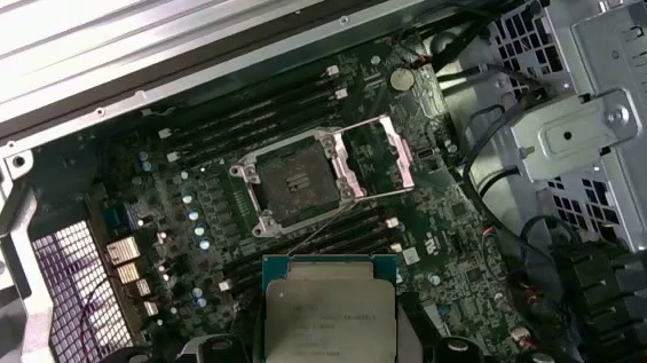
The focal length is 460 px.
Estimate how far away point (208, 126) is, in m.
0.39
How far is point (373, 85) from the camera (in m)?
0.39
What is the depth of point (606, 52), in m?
0.31
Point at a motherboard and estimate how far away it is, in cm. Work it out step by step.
Pixel: (325, 158)
Edges: (125, 295), (462, 193)
Apparent size = sqrt((462 - 125)**2 + (295 - 193)**2) = 352 px
Physical size ~ 29.5 cm
Depth = focal length * physical size / apparent size = 460 * 29.5 / 352 = 38.6 cm
